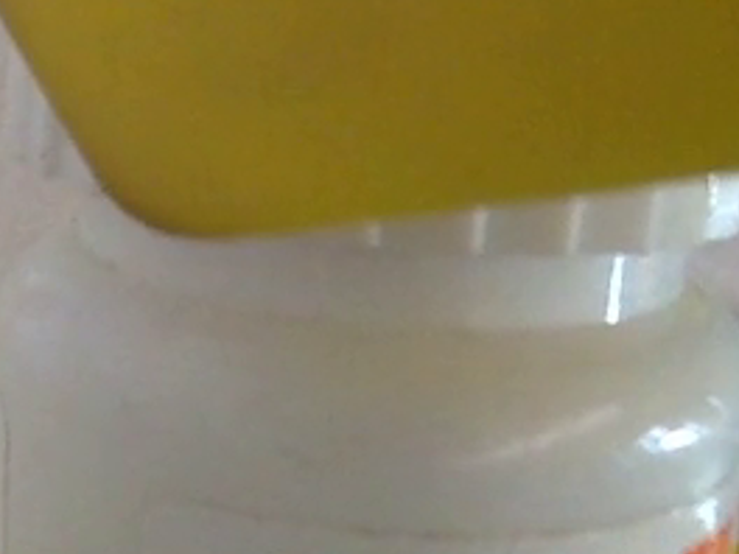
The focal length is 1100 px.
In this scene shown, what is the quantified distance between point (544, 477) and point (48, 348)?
2.7 centimetres

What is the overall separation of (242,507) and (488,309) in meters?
0.02

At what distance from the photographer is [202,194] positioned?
0.168 feet

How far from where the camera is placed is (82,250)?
0.06 m

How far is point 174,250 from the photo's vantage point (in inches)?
2.29

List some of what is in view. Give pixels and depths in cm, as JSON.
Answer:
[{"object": "white bottle", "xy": [368, 449], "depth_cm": 5.5}]

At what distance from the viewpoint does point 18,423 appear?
6.1 centimetres

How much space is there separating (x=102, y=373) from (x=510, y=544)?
0.88 inches

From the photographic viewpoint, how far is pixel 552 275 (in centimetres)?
5.8

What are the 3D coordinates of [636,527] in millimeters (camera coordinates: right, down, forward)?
(14, 13, 59)

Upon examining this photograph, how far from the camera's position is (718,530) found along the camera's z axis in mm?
64

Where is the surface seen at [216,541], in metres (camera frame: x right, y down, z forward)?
(-0.008, 0.013, 0.056)

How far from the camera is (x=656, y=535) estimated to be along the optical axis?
6.0 centimetres

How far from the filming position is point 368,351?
5.7cm

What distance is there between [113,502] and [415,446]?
1.6cm
